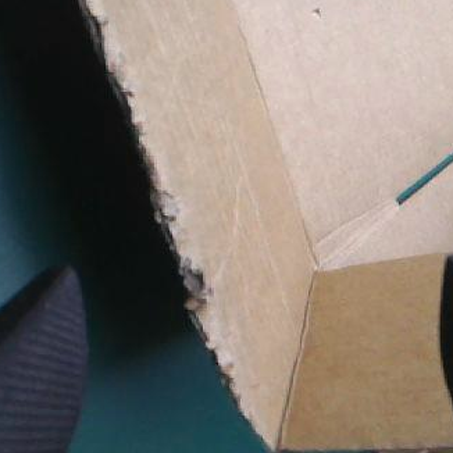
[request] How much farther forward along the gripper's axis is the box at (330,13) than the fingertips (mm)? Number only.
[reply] 177
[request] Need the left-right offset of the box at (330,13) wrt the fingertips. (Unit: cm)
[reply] 3.1 right
